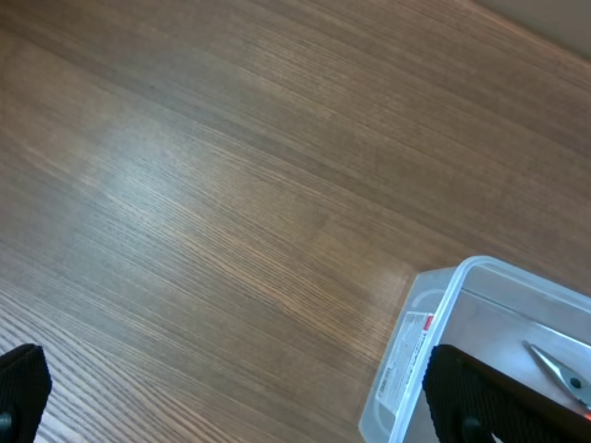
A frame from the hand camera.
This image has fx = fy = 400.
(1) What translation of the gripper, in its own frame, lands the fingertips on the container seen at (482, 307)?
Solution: It's 23.0 cm right, 16.6 cm down and 23.4 cm forward.
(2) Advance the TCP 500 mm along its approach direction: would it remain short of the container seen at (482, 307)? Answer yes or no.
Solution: no
